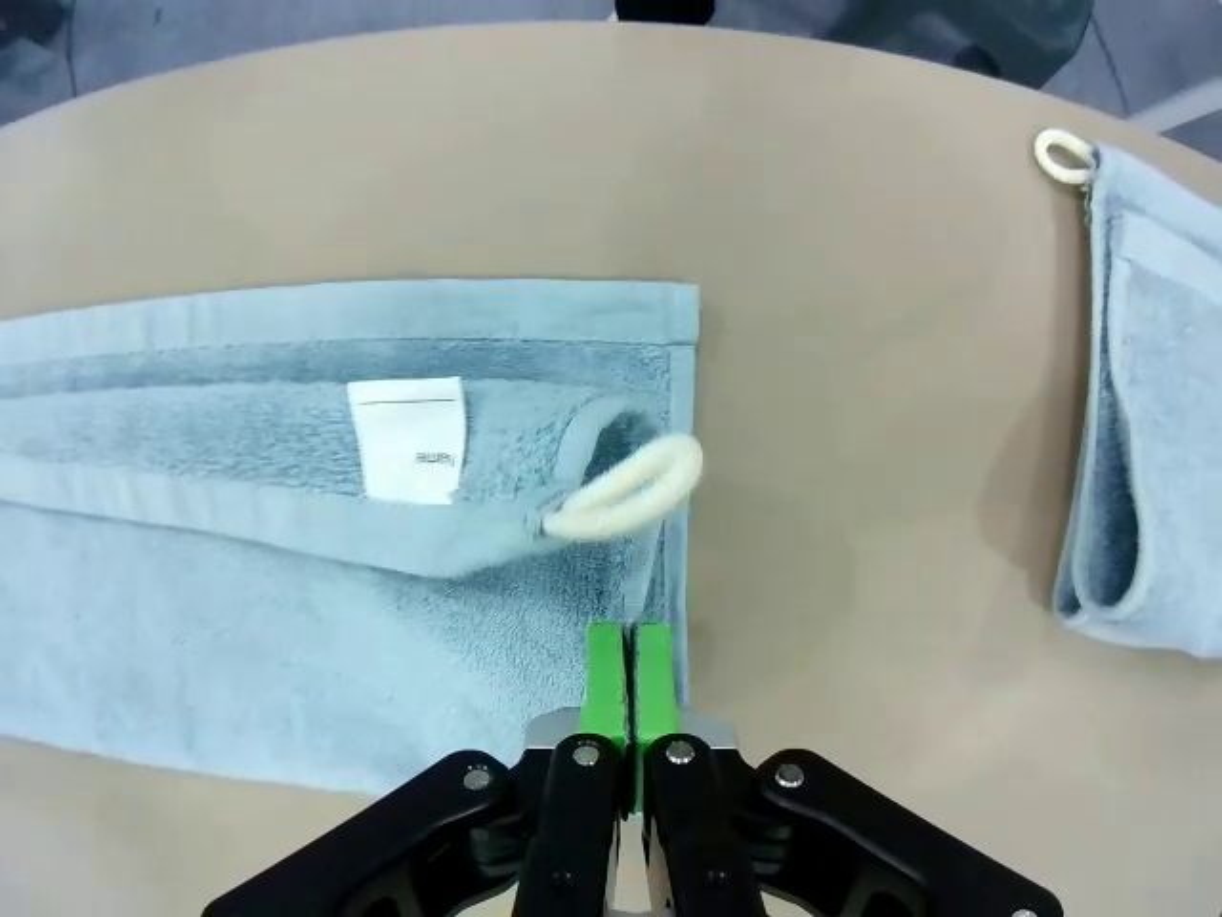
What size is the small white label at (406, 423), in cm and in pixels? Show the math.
Real size: about 3.5 cm
Endpoints: (405, 381), (410, 501)
Apparent size = sqrt((410 - 405)^2 + (501 - 381)^2) = 120 px
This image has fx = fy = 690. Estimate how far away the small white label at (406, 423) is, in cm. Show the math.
Distance from the camera = focal length * real size / apparent size = 690 * 3.5 / 120 = 20.1 cm
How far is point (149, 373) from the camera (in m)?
0.195
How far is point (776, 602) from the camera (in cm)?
21.4
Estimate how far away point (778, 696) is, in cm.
21.8
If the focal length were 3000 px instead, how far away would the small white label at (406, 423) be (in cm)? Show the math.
Distance from the camera = focal length * real size / apparent size = 3000 * 3.5 / 120 = 87.5 cm
